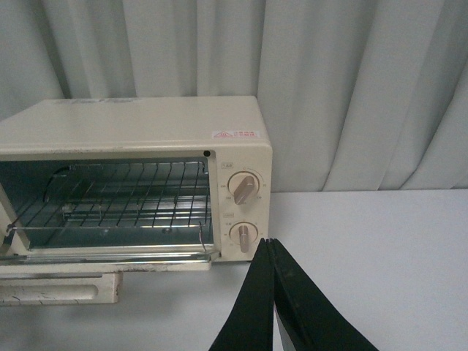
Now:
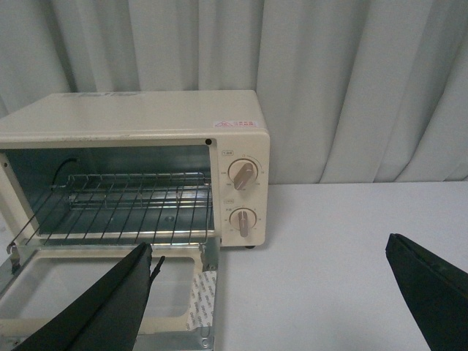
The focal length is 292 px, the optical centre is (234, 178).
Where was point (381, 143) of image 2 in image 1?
[387, 151]
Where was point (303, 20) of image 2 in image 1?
[306, 23]
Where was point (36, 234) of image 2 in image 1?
[26, 249]
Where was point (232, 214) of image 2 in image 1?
[232, 229]
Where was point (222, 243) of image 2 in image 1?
[222, 258]
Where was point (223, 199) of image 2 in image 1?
[222, 213]
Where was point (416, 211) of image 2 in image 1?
[423, 221]
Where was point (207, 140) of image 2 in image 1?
[205, 152]
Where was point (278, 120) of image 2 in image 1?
[280, 126]
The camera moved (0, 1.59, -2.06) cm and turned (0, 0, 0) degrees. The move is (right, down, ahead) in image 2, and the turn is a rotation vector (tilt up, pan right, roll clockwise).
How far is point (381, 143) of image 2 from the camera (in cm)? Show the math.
Match in image 1: (387, 151)
Lens distortion: small
With the camera's turn undone = (387, 151) rotated by (0, 0, 0) degrees = (387, 151)
Parallax in y = 151 - 143 = 8 px, too small to triangulate
Estimated depth ≈ 54.9 cm
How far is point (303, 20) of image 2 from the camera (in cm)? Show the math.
Match in image 1: (306, 23)
Lens distortion: small
With the camera's turn undone = (306, 23) rotated by (0, 0, 0) degrees = (306, 23)
Parallax in x = 306 - 303 = 3 px, too small to triangulate
Estimated depth ≈ 44.5 cm
